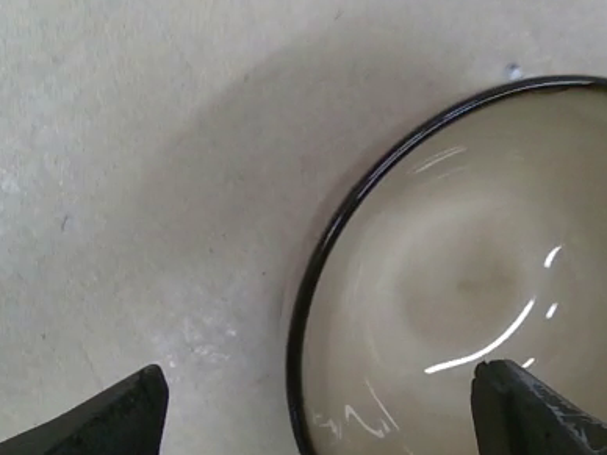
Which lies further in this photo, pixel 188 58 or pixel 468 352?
pixel 468 352

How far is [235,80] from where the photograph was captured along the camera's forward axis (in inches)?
7.60

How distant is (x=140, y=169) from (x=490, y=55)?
11.0 centimetres

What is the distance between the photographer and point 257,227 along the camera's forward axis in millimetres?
204

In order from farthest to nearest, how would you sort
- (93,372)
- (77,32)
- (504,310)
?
(504,310) → (93,372) → (77,32)

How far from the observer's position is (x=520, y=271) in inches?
8.81

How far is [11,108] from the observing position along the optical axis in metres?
0.185

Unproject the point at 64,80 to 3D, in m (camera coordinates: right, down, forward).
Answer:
(-0.062, -0.038, 0.185)

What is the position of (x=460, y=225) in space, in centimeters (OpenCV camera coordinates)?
(5.1, 0.0, 21.6)

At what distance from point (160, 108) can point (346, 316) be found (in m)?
0.084

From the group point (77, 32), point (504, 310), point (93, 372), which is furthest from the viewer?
point (504, 310)

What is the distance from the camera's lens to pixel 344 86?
19.9 centimetres

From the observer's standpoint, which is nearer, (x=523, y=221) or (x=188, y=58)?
(x=188, y=58)

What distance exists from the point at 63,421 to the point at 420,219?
0.131m

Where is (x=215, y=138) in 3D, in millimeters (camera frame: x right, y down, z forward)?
(-24, -25, 196)

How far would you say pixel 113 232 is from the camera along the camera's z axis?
197 mm

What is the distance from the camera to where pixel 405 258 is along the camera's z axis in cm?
21.5

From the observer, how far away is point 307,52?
0.195 meters

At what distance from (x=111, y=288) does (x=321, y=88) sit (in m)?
0.084

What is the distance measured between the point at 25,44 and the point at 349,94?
8.7cm

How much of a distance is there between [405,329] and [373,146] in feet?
0.203

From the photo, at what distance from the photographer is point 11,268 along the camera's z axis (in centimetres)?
19.4

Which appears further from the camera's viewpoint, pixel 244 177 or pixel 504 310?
pixel 504 310
